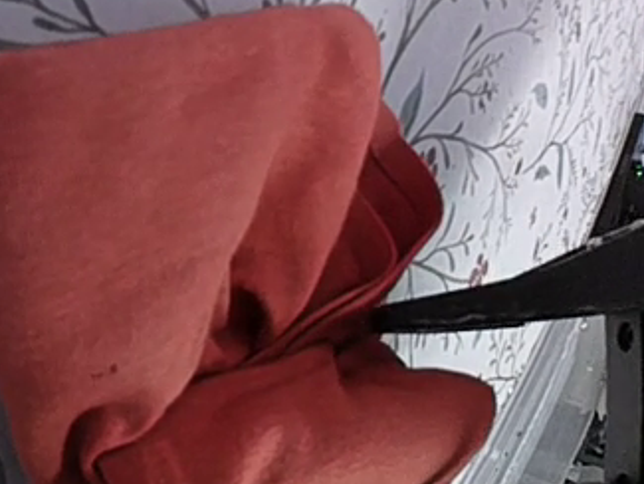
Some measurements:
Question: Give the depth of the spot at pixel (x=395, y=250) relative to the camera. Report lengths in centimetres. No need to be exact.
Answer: 14 cm

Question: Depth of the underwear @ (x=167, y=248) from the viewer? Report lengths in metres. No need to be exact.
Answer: 0.08 m

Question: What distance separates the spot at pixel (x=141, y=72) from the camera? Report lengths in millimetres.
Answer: 69 mm

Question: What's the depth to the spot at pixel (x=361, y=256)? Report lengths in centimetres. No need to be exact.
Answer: 13 cm

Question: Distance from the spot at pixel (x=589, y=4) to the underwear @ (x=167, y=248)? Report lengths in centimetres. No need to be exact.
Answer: 32 cm

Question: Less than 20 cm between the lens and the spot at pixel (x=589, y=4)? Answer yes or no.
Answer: no

